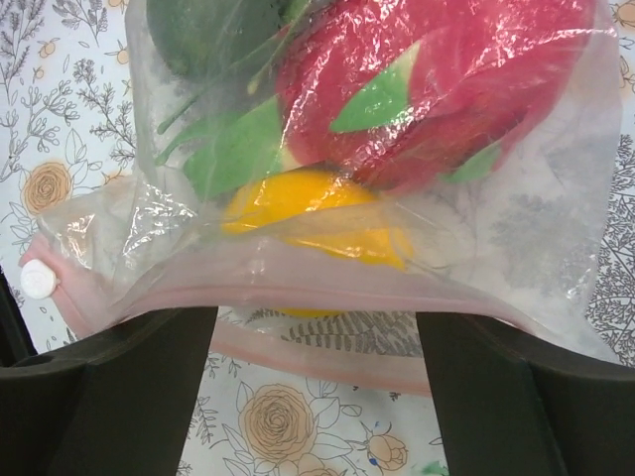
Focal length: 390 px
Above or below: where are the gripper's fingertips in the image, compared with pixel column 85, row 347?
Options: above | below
above
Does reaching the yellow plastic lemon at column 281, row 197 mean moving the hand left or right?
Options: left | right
left
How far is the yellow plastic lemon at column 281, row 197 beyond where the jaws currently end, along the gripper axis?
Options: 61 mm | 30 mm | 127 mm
30 mm
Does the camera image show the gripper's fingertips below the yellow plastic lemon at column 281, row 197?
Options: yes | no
yes
